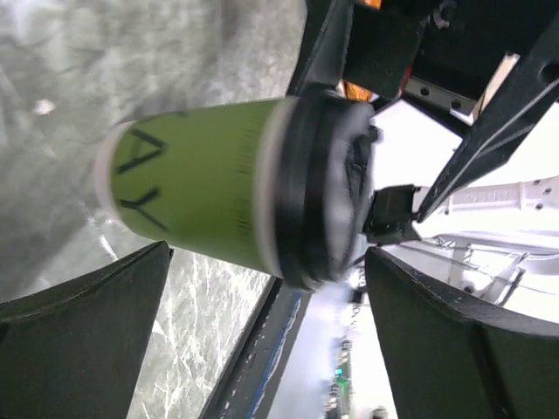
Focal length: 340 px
Q1. the depth at the spot at (454, 271) (cm)?
A1. 90.6 cm

Q2. the depth at the spot at (493, 95) (cm)?
A2. 14.7 cm

Q3. the depth at the spot at (338, 251) (cm)?
A3. 13.2 cm

Q4. the depth at the spot at (58, 233) (cm)?
A4. 15.2 cm

